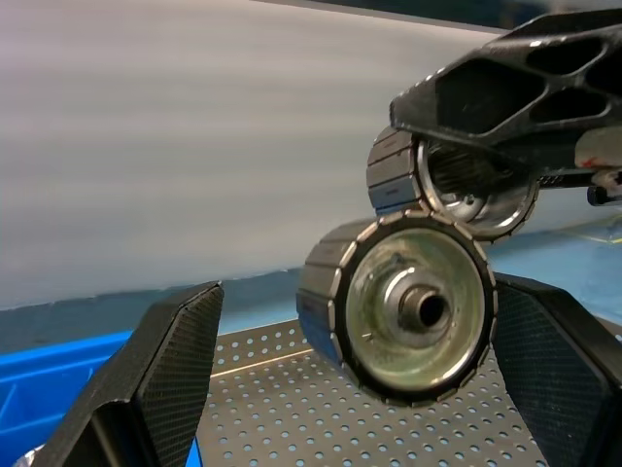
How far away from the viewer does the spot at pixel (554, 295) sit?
7.8 cm
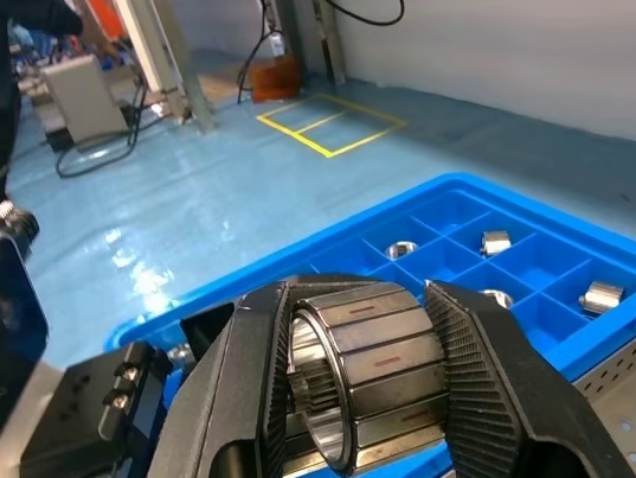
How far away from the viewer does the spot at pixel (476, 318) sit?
7.7 cm
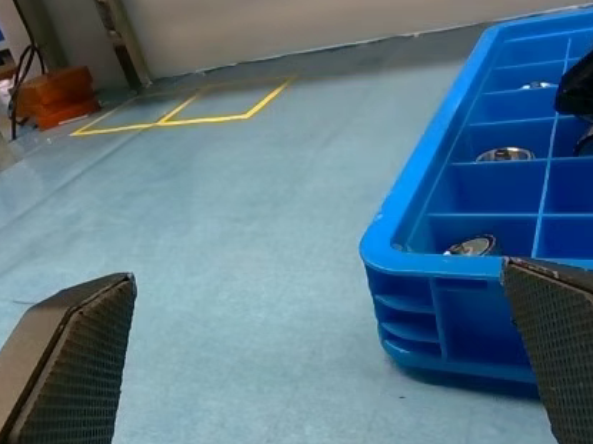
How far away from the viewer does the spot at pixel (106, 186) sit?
55.0 cm
